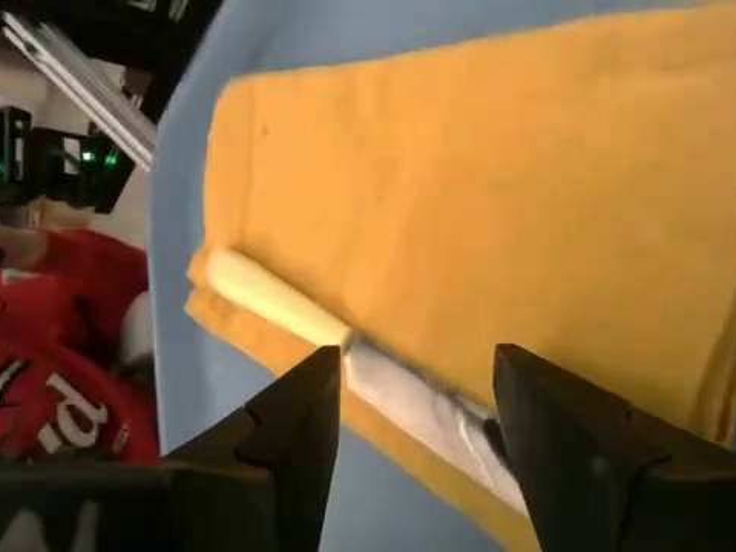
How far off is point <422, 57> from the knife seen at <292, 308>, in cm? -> Approx. 9 cm.
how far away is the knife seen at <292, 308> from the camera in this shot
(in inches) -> Approx. 7 in.
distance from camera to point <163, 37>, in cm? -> Approx. 33 cm.
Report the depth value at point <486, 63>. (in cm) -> Approx. 13 cm.
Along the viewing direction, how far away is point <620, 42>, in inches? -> Approx. 4 in.
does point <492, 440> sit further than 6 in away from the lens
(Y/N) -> N.
